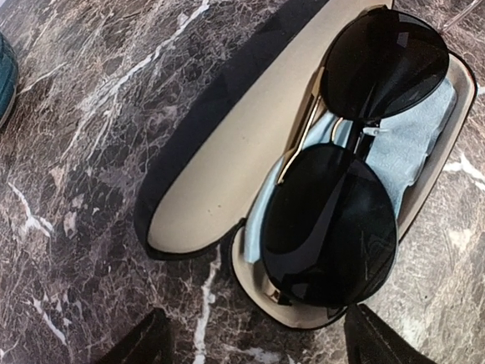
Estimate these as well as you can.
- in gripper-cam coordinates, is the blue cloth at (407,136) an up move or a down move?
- up
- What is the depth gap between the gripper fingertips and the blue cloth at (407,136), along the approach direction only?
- around 5.2 cm
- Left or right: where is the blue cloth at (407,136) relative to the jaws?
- right
